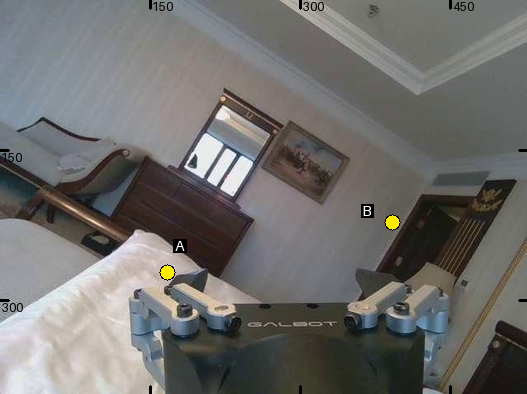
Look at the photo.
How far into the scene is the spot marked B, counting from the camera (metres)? 3.69 m
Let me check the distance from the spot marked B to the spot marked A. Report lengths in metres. 3.06 m
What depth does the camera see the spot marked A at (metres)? 1.24 m
